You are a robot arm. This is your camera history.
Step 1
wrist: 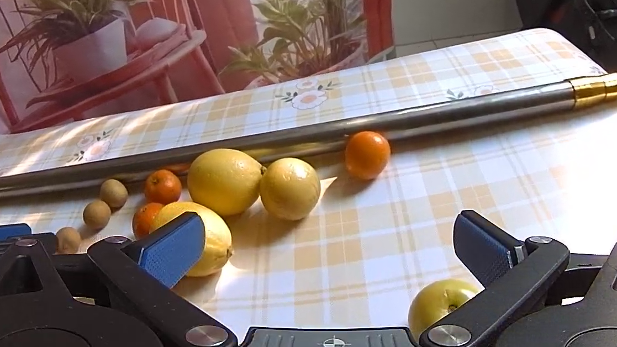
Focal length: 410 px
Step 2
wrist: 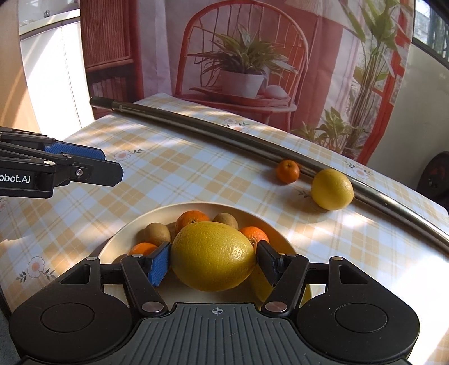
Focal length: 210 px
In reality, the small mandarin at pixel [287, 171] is 3.6 centimetres wide.
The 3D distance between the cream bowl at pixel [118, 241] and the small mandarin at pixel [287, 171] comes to 23.3 centimetres.
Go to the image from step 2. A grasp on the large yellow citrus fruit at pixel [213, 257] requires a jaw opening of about 5.3 centimetres.
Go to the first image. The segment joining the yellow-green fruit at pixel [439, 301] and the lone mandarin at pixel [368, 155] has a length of 14.6 centimetres.
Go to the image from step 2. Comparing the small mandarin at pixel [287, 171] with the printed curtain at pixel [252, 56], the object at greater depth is the printed curtain.
